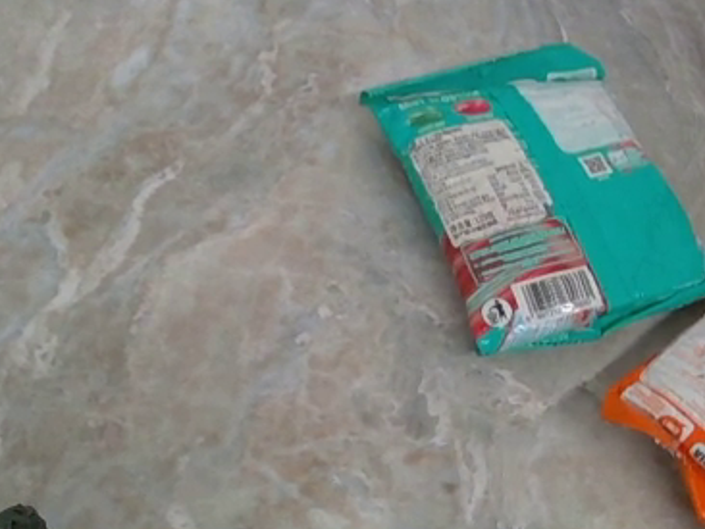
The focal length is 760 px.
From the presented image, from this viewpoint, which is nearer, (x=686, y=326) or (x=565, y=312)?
(x=565, y=312)

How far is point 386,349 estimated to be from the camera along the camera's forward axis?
1.027ft

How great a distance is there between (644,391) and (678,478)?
0.123 feet

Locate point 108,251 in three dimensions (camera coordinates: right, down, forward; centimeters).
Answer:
(-10.4, -0.6, 32.6)

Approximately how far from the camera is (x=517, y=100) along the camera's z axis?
361mm

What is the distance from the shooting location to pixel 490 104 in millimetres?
358

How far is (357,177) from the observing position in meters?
0.364

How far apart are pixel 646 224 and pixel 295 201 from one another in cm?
15.7

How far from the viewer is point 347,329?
0.316 metres

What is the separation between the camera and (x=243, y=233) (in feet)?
1.110

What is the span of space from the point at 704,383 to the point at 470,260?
4.07 inches

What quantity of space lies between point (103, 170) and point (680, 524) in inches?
11.34

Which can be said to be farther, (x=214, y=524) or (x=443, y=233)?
(x=443, y=233)

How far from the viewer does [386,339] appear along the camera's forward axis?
315mm

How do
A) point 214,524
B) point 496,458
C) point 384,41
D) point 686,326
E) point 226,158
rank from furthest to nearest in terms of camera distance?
point 384,41, point 226,158, point 686,326, point 496,458, point 214,524

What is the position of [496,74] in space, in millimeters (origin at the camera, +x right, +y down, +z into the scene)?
(71, -94, 373)

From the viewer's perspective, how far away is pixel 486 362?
1.032 ft

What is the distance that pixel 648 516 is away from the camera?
28.3cm

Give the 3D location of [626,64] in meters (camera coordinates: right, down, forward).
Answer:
(0.159, -0.116, 0.435)

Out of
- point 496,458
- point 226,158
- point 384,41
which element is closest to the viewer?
point 496,458

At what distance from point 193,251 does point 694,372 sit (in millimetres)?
213

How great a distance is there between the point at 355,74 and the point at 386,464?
0.703 feet

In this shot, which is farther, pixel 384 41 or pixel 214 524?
pixel 384 41
